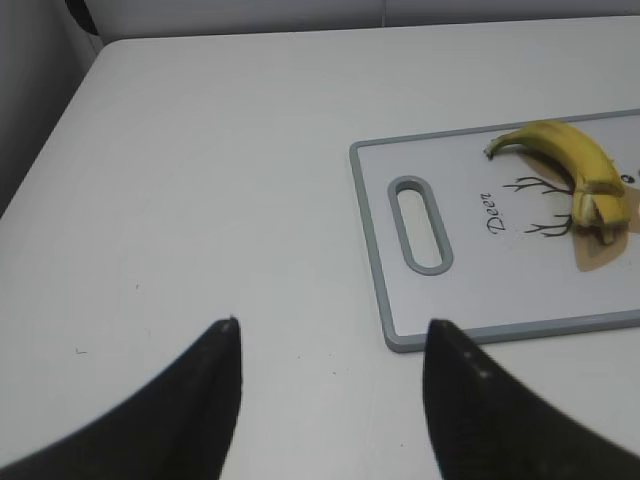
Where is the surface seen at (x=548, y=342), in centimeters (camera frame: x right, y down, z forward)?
(16.4, 8.5, 35.9)

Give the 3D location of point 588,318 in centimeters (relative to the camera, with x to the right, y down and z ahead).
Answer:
(19.6, 6.9, 36.5)

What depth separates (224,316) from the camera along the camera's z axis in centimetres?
39.3

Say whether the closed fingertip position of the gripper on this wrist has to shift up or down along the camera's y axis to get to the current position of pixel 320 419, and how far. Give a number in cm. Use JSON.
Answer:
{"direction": "down", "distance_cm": 10.0}

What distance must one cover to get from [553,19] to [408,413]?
55.1cm

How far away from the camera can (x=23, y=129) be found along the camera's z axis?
590 mm

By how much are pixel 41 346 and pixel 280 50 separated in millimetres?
441

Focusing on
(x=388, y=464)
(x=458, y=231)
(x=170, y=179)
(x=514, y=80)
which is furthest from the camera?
(x=514, y=80)

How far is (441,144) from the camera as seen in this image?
49.8cm

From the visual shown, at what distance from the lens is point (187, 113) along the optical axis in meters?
0.569

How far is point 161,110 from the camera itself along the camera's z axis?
0.577 meters

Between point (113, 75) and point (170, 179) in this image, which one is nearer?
point (170, 179)

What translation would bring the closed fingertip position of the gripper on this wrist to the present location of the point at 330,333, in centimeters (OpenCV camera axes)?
(0.4, 5.0, 25.6)

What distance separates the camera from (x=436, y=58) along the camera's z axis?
60.1 cm

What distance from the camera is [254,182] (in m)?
0.487

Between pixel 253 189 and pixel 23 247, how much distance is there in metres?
0.216

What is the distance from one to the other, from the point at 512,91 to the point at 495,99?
0.025m

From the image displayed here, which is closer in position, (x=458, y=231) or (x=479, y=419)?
(x=479, y=419)

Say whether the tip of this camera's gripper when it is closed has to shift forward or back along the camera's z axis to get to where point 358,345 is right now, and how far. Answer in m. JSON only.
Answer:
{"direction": "forward", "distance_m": 0.247}

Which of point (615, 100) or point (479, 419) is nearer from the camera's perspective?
point (479, 419)

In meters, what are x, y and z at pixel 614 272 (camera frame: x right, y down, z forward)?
(0.229, 0.037, 0.390)

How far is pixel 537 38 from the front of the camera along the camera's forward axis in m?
0.611

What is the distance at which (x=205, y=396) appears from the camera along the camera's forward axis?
90mm

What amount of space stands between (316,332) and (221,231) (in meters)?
0.137

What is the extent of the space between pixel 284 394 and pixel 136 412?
0.285m

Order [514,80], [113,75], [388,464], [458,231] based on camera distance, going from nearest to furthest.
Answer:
[388,464]
[458,231]
[514,80]
[113,75]

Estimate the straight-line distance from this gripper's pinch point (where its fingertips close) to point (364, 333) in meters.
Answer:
0.260
